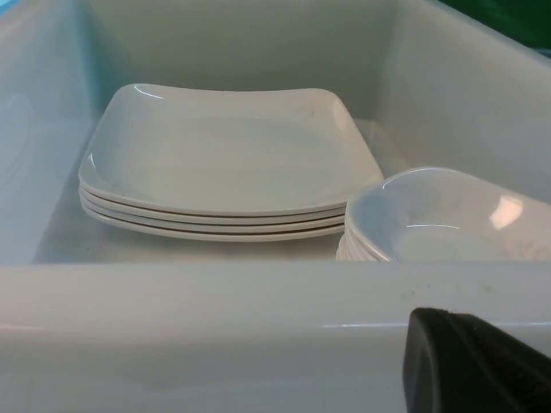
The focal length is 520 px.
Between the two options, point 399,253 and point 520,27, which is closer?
point 399,253

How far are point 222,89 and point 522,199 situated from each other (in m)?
0.363

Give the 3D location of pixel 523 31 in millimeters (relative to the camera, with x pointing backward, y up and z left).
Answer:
(-629, 206, -292)

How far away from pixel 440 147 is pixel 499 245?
0.172m

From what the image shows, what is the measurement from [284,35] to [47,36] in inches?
9.75

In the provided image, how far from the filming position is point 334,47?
1.910 feet

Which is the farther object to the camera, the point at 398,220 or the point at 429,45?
the point at 429,45

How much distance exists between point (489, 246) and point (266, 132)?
0.798ft

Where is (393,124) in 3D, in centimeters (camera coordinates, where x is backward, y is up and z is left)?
(-58.4, 9.2, -13.1)

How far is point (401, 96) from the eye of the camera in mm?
568

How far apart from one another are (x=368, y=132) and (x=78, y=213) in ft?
1.092

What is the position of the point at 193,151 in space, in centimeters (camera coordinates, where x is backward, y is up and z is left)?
(-46.0, 4.9, 7.3)

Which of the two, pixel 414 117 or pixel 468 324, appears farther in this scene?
pixel 414 117

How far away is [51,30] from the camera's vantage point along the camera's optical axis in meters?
0.444

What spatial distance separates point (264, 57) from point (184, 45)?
0.292 ft

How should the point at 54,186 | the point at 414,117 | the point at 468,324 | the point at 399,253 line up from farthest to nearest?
1. the point at 414,117
2. the point at 54,186
3. the point at 399,253
4. the point at 468,324

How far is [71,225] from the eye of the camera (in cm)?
39.0

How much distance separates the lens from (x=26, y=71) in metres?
0.381

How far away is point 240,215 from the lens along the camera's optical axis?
36.0 cm

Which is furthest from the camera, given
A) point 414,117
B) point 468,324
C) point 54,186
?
point 414,117

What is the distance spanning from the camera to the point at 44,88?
16.43 inches

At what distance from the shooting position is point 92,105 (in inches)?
22.04

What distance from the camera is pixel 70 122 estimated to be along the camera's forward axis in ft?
1.585
